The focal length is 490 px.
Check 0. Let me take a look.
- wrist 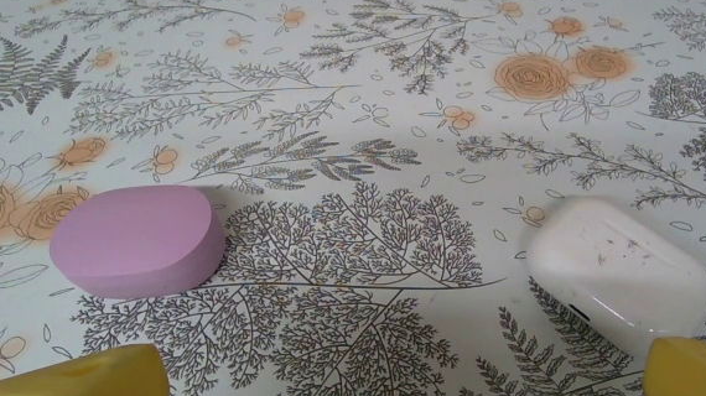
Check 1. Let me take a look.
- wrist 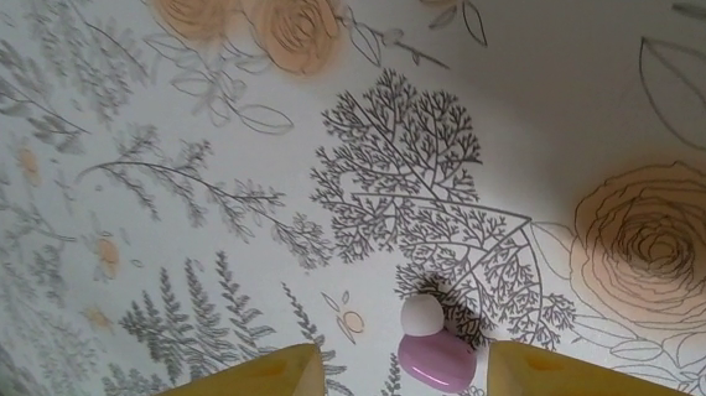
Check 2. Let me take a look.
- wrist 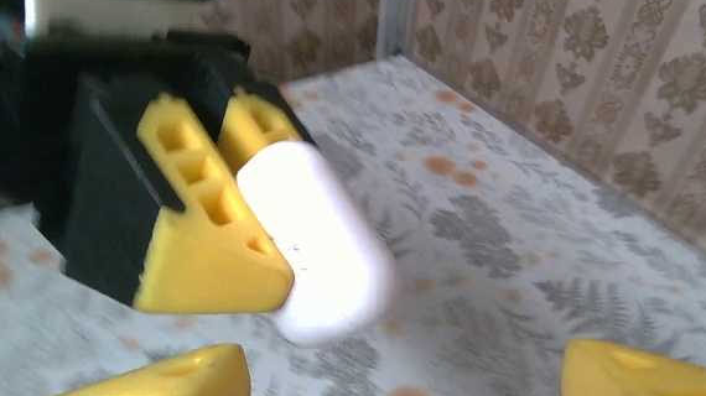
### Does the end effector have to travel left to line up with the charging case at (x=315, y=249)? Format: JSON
{"estimate": true}

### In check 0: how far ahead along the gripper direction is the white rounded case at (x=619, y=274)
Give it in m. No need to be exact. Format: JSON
{"estimate_m": 0.07}

